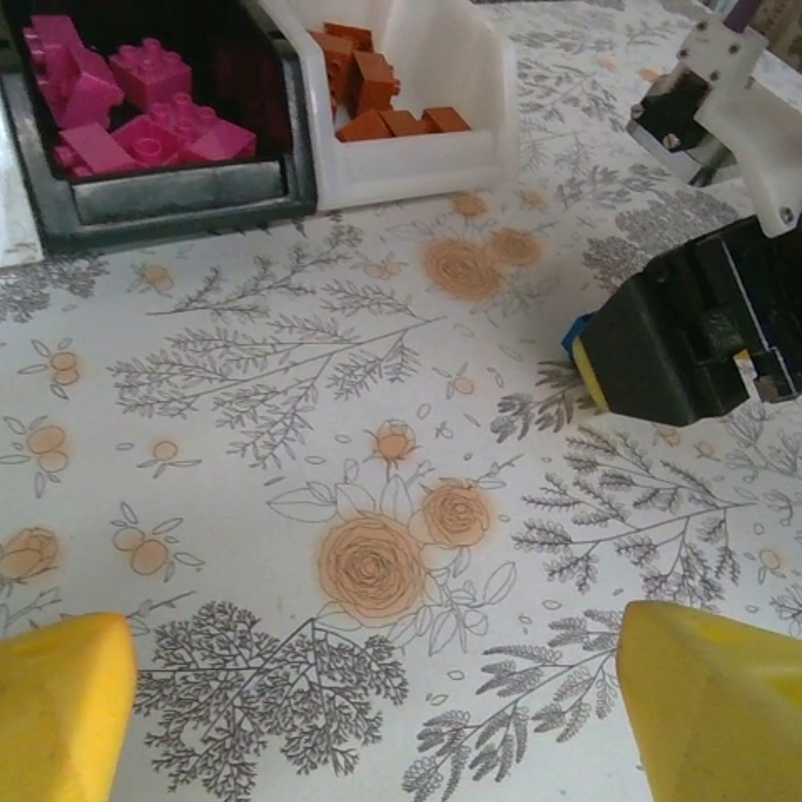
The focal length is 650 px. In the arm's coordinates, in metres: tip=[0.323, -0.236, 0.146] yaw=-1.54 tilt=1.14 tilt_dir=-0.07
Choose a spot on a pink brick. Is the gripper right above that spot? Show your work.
Pink brick: at (151, 74)
Going straight down, the gripper lands at: (286, 782)
Error right in the image ≈ -0.099 m
Error up in the image ≈ 0.322 m
Image right, in the arm's axes = (cos(yaw), sin(yaw)) = (cos(-1.54), sin(-1.54)) = (0.031, -1.000)
Image up, in the arm's axes = (-sin(yaw), cos(yaw)) = (1.000, 0.031)
Move = error right · image right + error up · image up = -0.099 · (0.031, -1.000) + 0.322 · (1.000, 0.031) = (0.319, 0.109) m
New position = tip + move = (0.323, -0.236) + (0.319, 0.109) = (0.642, -0.127) m
Length of the move = √(0.319² + 0.109²) = 0.337 m
Lined up (within 0.02 m)? 0.337 ≥ 0.02, so no
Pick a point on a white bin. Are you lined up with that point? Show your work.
White bin: at (448, 54)
Going straight down, the gripper lands at: (286, 782)
Error right in the image ≈ 0.060 m
Error up in the image ≈ 0.346 m
Image right, in the arm's axes = (cos(yaw), sin(yaw)) = (cos(-1.54), sin(-1.54)) = (0.031, -1.000)
Image up, in the arm's axes = (-sin(yaw), cos(yaw)) = (1.000, 0.031)
Move = error right · image right + error up · image up = 0.060 · (0.031, -1.000) + 0.346 · (1.000, 0.031) = (0.348, -0.049) m
New position = tip + move = (0.323, -0.236) + (0.348, -0.049) = (0.671, -0.285) m
Length of the move = √(0.348² + (-0.049)²) = 0.351 m
Lined up (within 0.02 m)? 0.351 ≥ 0.02, so no
